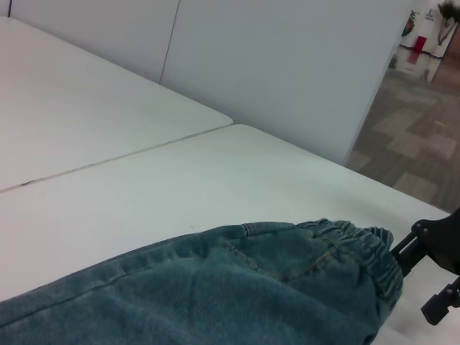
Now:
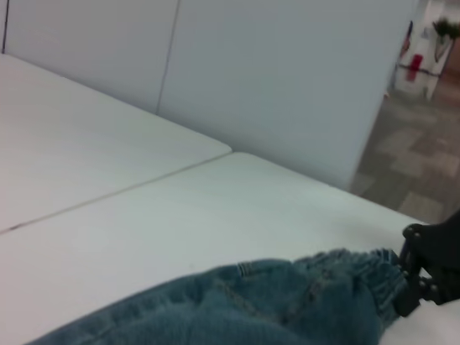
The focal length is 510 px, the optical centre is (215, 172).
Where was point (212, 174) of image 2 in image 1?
[215, 143]
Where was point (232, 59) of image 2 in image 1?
[237, 30]
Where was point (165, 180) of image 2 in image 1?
[169, 147]
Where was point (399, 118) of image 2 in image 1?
[398, 100]
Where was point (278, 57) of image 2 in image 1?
[283, 30]
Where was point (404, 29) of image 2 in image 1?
[408, 6]
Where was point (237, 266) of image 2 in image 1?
[242, 226]
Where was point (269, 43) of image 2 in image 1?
[274, 15]
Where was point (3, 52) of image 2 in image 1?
[9, 15]
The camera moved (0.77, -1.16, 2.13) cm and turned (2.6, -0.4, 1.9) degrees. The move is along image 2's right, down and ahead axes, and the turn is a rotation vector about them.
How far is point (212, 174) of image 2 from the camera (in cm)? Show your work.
Match in image 1: (215, 143)
Lens distortion: small
With the camera's turn undone = (215, 143) rotated by (-2.6, 0.4, -1.9) degrees = (218, 166)
Disparity in y = 166 - 174 = -8 px, too small to triangulate
Depth by eye: about 74.1 cm
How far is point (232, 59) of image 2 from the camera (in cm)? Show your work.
Match in image 1: (237, 30)
Lens distortion: small
With the camera's turn undone = (237, 30) rotated by (-2.6, 0.4, -1.9) degrees = (236, 54)
Disparity in y = 54 - 59 = -5 px, too small to triangulate
Depth by eye: about 87.9 cm
